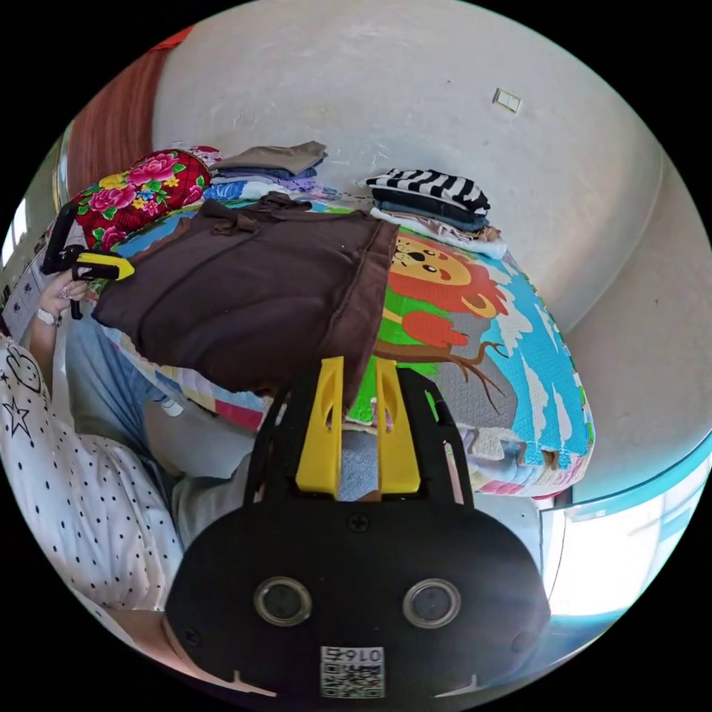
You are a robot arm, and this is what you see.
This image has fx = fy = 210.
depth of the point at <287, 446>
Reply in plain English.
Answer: Depth: 0.068 m.
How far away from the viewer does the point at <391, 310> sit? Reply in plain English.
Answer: 0.318 m from the camera.
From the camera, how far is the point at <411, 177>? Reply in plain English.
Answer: The camera is 0.601 m from the point at <411, 177>.
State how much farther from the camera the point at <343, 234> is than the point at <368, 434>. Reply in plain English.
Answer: 0.240 m more distance.
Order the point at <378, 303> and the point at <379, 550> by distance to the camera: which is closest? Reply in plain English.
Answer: Should be the point at <379, 550>.
